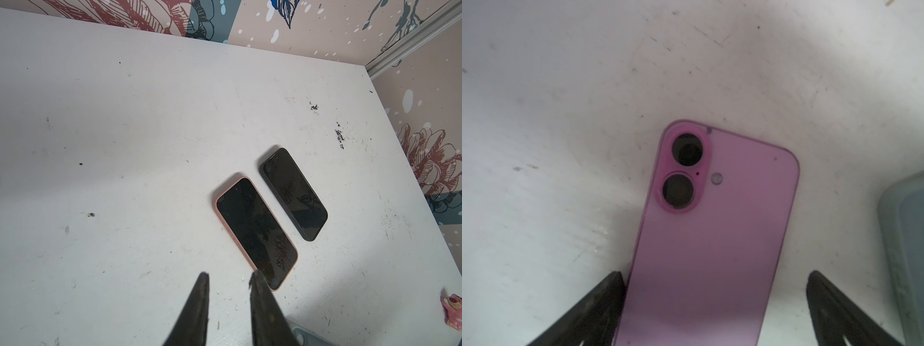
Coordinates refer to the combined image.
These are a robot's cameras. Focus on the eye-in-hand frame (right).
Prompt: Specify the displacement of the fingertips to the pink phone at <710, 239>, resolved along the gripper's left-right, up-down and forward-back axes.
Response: left 0.2 cm, then up 1.4 cm, then forward 1.1 cm

